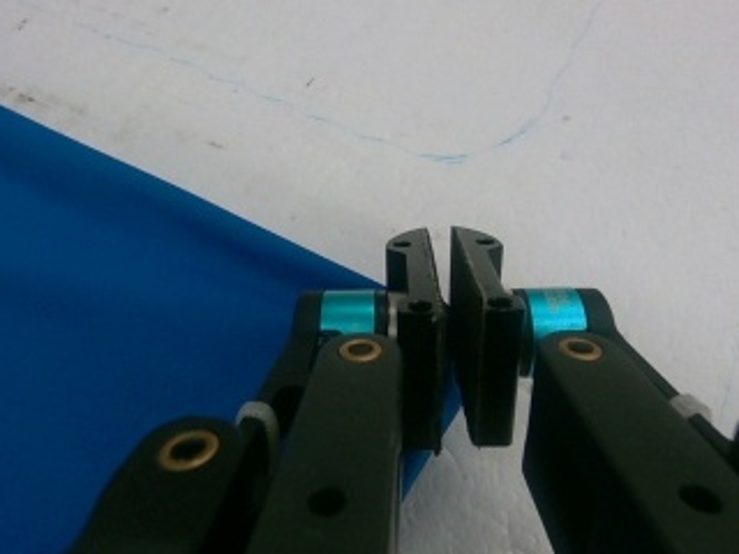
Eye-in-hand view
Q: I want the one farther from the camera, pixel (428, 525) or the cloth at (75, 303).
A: the cloth at (75, 303)
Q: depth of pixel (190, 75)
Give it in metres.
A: roughly 0.181 metres
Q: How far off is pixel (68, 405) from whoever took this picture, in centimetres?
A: roughly 12.1 centimetres
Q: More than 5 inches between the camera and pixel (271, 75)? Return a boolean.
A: true
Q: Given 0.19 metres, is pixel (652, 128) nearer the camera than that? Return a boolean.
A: true
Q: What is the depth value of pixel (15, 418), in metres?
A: roughly 0.121 metres
